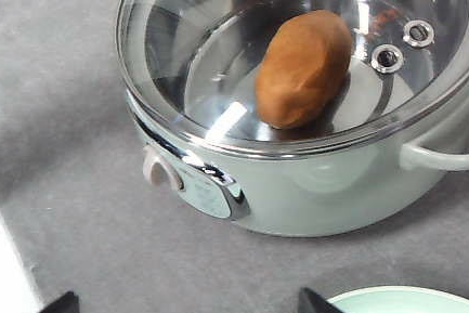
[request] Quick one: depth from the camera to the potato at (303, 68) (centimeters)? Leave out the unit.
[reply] 32.8
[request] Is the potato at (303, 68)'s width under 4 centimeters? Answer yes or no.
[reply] no
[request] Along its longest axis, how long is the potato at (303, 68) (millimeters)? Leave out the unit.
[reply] 88
